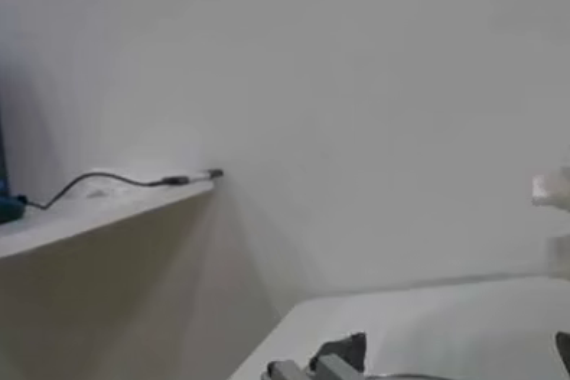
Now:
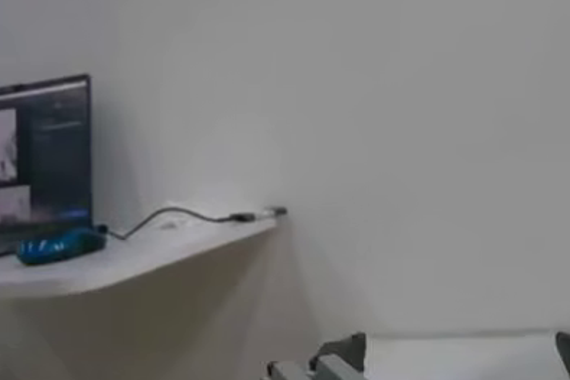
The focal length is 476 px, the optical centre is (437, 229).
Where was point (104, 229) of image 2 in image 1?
[23, 199]
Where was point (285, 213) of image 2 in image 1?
[221, 174]
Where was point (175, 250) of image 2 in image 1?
[102, 214]
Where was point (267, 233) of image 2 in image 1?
[205, 195]
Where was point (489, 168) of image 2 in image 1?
[426, 119]
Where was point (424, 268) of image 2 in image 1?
[368, 222]
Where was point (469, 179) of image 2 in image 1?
[407, 132]
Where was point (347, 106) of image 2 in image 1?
[278, 60]
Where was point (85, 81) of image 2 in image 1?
out of view
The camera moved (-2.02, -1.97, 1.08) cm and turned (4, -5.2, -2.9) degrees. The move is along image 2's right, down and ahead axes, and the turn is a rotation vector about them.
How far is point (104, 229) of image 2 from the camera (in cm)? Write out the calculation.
Same point in image 1: (23, 199)
Lens distortion: too large to triangulate
Depth by eye ≈ 64.6 cm
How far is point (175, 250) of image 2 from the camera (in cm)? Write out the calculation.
Same point in image 1: (102, 214)
Lens distortion: small
With the camera's turn undone = (102, 214) rotated by (-4, 5.2, 2.9) degrees = (163, 232)
Disparity in y = 232 - 250 = -18 px
Pixels from centre = 232 - 229 = 3 px
Depth = (focal length × move down - pixels from centre × move ahead) / disparity = (476 × (-1.97) - 3 × 1.08) / (-18) = (-937.72 - 3.24) / (-18) = -940.96 / (-18) = 52.3 cm
